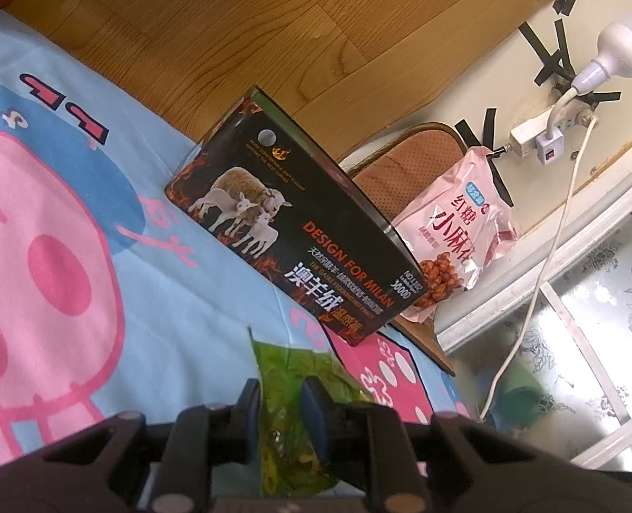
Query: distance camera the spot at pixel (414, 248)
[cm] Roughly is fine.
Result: 47 cm
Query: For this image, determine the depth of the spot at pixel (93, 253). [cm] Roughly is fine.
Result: 15 cm
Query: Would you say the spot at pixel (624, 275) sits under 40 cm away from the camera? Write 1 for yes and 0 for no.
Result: 0
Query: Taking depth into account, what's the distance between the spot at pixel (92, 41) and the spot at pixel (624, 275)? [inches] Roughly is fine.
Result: 34 in
